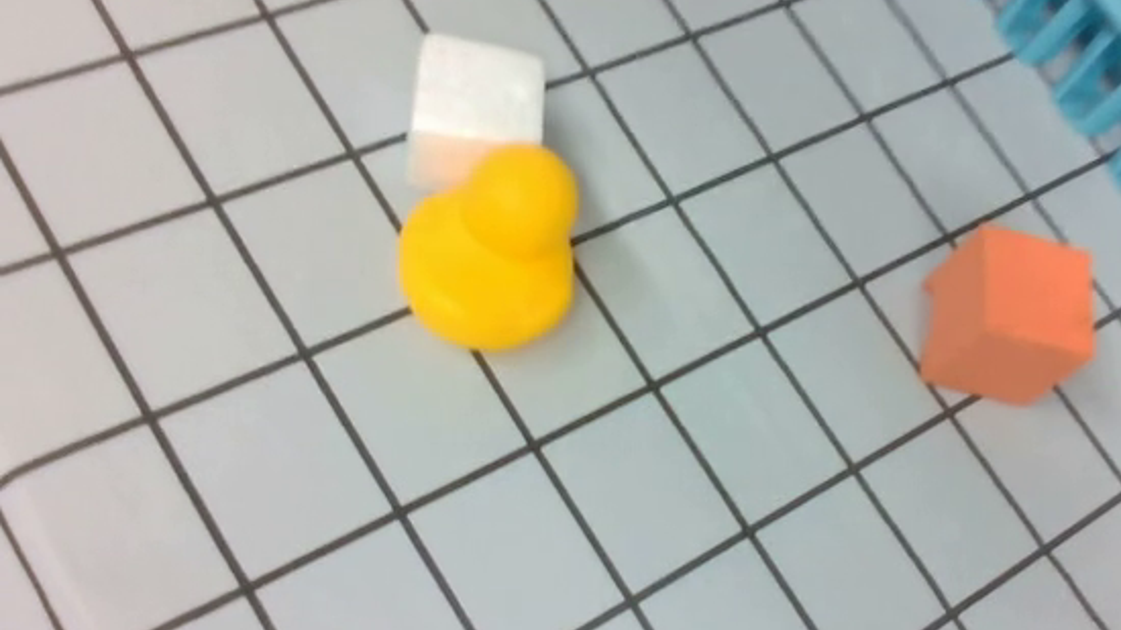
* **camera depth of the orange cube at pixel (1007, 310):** 34.0 cm
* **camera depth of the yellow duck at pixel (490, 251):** 31.3 cm
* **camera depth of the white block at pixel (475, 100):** 32.7 cm
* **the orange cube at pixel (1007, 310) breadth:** 5.1 cm
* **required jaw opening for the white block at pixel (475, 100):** 3.4 cm
